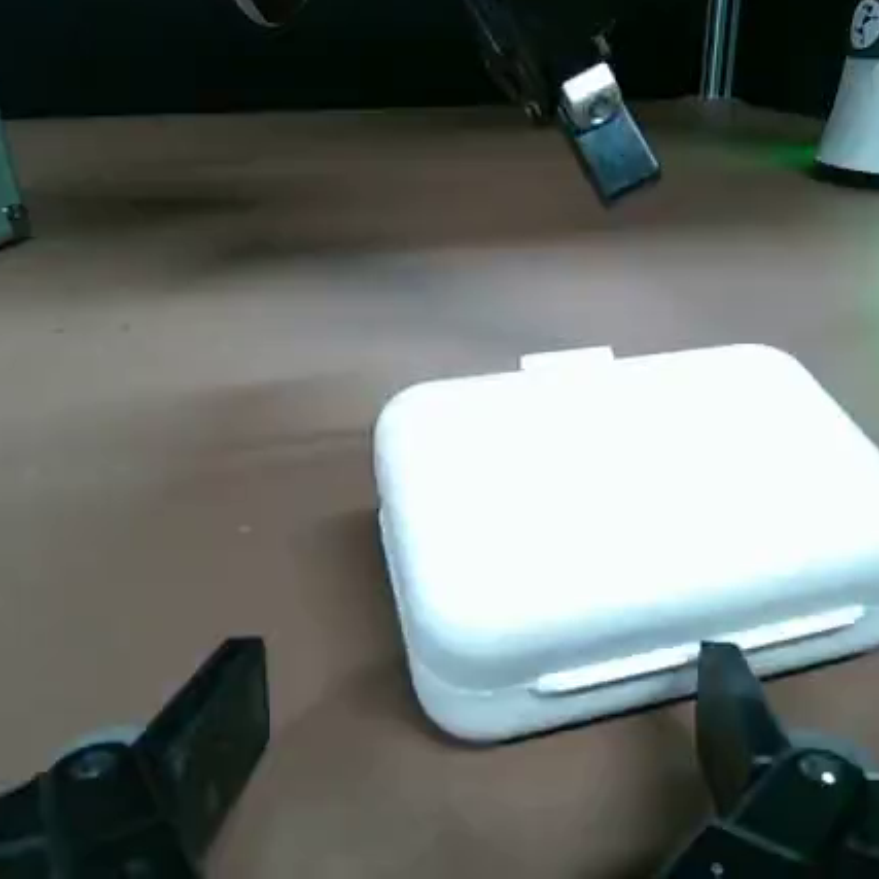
Along the viewing direction, how far away is the small white plastic medicine box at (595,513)? A rough figure will do.
Answer: 154 millimeters
The small white plastic medicine box right of the gripper? (yes/no)
Answer: yes
Would you say the end effector should go up or down, in its camera view, to point directly at the small white plastic medicine box?
Answer: up
